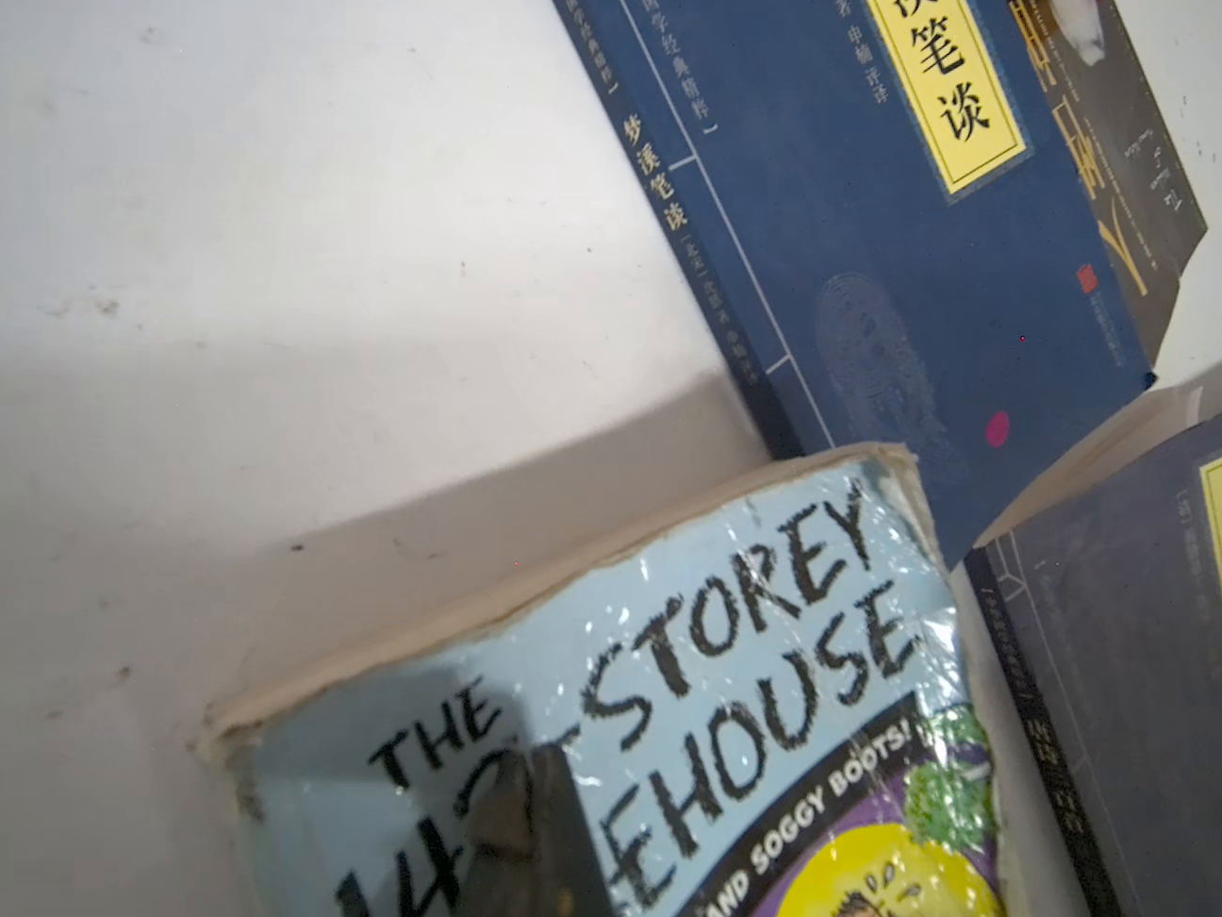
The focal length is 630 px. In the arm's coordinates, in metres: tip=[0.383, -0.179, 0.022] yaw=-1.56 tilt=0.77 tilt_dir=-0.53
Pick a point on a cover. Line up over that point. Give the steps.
Cover: at (744, 680)
Where the gripper would land: (473, 739)
Offset right in the image: about 0.038 m
Offset up in the image: about 0.011 m
Image right, in the arm's axes = (cos(yaw), sin(yaw)) = (cos(-1.56), sin(-1.56)) = (0.011, -1.000)
Image up, in the arm's axes = (-sin(yaw), cos(yaw)) = (1.000, 0.011)
Move = offset right * image right + offset up * image up = 0.038 * (0.011, -1.000) + 0.011 * (1.000, 0.011) = (0.011, -0.038) m
New position = tip + move = (0.383, -0.179) + (0.011, -0.038) = (0.394, -0.217) m
Length of the move = sqrt(0.011^2 + (-0.038)^2) = 0.040 m
Lined up already (within 0.02 m)? 0.040 >= 0.02, so no
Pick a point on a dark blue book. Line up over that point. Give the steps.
Dark blue book: at (1164, 598)
Where the gripper would land: (473, 739)
Offset right in the image: about 0.232 m
Offset up in the image: about 0.013 m
Image right, in the arm's axes = (cos(yaw), sin(yaw)) = (cos(-1.56), sin(-1.56)) = (0.011, -1.000)
Image up, in the arm's axes = (-sin(yaw), cos(yaw)) = (1.000, 0.011)
Move = offset right * image right + offset up * image up = 0.232 * (0.011, -1.000) + 0.013 * (1.000, 0.011) = (0.016, -0.232) m
New position = tip + move = (0.383, -0.179) + (0.016, -0.232) = (0.399, -0.411) m
Length of the move = sqrt(0.016^2 + (-0.232)^2) = 0.233 m
Lined up already (within 0.02 m)? 0.233 >= 0.02, so no
